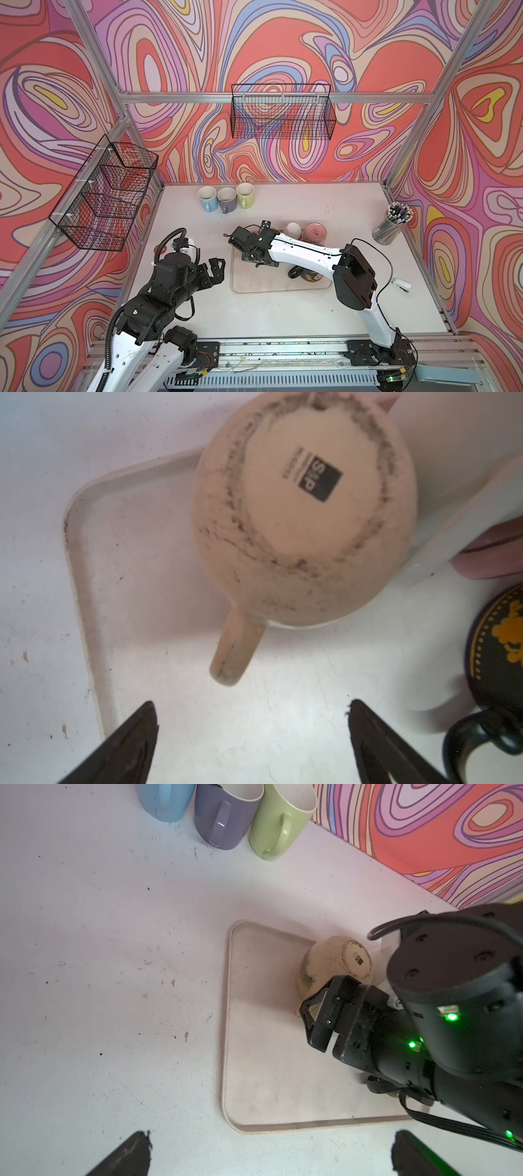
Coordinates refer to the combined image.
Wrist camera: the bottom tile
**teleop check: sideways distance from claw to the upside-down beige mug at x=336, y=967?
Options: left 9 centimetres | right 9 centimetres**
right 9 centimetres

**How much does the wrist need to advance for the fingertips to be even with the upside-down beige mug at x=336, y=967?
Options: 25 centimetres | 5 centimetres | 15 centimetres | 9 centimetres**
25 centimetres

